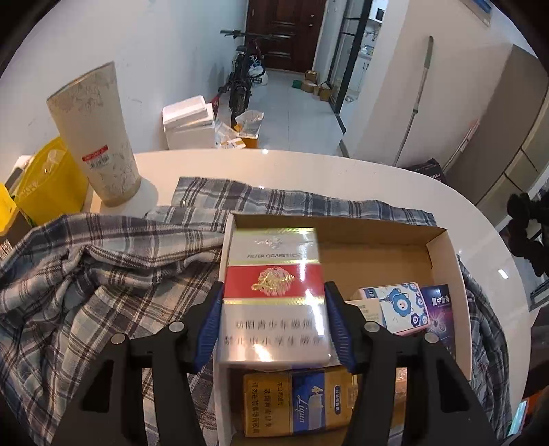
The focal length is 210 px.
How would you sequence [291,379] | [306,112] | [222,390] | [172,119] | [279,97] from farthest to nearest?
1. [279,97]
2. [306,112]
3. [172,119]
4. [291,379]
5. [222,390]

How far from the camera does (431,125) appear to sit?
1.030m

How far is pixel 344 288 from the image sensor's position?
7.24 inches

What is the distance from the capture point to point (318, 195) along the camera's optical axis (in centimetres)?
25.5

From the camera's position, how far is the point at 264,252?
0.122 metres

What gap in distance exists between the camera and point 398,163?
1.324m

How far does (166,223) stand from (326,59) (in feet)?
10.611

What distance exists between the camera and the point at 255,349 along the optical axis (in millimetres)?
88

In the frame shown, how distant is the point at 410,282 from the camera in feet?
0.629

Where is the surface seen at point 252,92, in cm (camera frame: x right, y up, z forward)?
(-27.3, 170.2, 217.8)

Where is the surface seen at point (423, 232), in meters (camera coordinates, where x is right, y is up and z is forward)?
(0.166, -0.001, 0.193)

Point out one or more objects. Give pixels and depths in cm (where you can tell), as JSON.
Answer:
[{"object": "yellow bag", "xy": [48, 182]}, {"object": "purple cigarette pack", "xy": [441, 309], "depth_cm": 15.7}, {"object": "plaid cloth", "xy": [86, 274]}, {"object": "open cardboard box", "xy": [443, 247], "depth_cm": 18.8}, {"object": "tall cream tumbler", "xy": [96, 134]}, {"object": "red-and-white cigarette pack", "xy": [275, 254], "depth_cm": 12.1}]

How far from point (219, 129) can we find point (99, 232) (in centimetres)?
142.0

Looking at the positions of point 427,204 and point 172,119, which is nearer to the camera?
point 427,204

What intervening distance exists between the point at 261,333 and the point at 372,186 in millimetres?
275

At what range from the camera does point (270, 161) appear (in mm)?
286

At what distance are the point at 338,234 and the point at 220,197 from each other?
0.135 meters

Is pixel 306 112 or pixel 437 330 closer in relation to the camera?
pixel 437 330
